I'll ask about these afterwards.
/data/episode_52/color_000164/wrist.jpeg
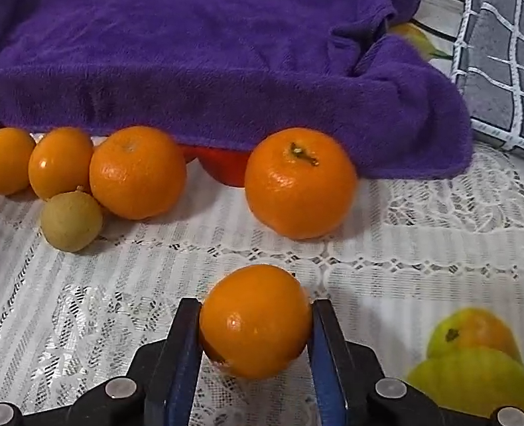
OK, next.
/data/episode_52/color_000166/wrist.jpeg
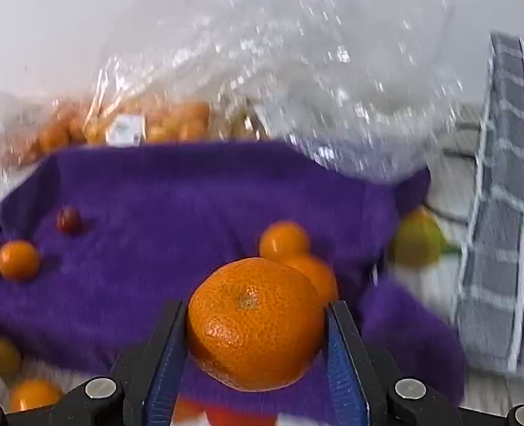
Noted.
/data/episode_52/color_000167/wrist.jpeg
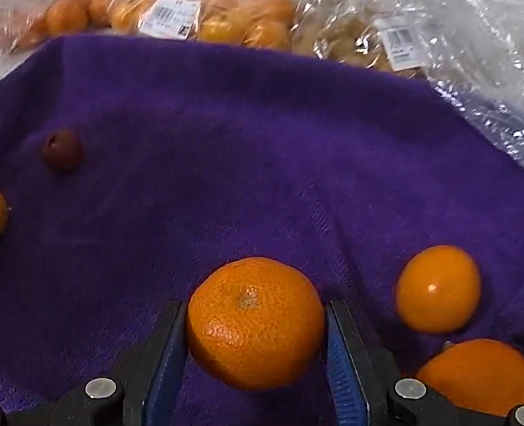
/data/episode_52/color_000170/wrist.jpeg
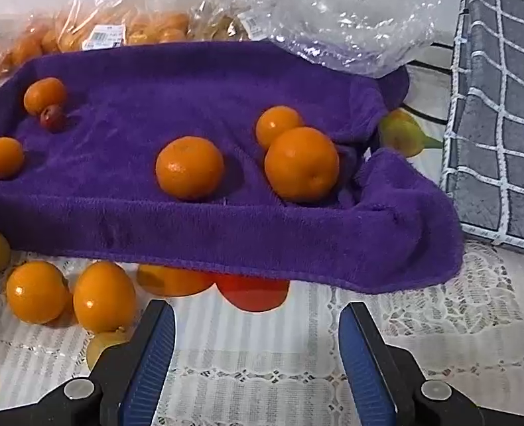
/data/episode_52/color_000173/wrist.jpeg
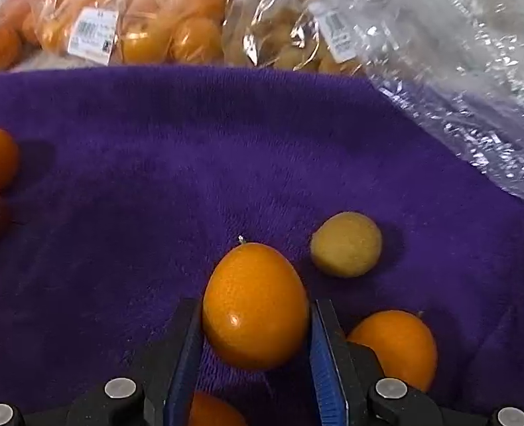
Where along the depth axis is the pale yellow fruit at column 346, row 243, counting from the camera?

around 5.5 in

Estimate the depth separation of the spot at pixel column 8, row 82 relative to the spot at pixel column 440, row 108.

around 2.6 in

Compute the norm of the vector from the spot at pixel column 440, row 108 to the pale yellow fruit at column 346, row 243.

around 2.7 in

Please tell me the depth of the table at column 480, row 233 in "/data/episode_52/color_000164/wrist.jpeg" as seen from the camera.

around 6.3 in

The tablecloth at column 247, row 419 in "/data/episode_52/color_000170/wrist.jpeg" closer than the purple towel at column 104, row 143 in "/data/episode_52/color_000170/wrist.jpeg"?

yep

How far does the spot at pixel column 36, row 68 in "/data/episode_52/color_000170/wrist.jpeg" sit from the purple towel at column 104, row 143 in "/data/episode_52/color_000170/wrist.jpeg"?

around 6.3 in

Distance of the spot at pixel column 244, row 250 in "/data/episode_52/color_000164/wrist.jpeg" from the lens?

around 6.2 in

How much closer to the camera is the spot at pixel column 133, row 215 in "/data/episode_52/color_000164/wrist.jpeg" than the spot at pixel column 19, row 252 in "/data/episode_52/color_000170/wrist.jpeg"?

2.7 in

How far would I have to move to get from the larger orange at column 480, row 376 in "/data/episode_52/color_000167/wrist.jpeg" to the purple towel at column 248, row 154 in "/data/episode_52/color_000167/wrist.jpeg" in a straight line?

around 6.0 in

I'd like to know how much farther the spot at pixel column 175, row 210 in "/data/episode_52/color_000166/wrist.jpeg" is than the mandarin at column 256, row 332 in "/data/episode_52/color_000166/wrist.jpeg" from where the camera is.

around 9.2 in

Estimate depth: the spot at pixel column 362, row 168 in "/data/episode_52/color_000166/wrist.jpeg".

around 11.4 in

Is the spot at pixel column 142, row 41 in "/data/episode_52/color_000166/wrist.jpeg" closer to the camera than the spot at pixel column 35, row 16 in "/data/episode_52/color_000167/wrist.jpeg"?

nope

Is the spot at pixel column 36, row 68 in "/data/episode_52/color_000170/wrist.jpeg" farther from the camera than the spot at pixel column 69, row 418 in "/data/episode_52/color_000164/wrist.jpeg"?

yep

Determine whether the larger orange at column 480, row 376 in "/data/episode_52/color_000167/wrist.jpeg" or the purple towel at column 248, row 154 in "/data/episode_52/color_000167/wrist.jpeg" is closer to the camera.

the larger orange

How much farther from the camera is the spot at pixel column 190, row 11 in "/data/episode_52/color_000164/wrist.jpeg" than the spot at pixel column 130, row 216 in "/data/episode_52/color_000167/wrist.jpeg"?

3.9 in

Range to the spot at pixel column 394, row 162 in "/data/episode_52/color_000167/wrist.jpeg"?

around 8.0 in

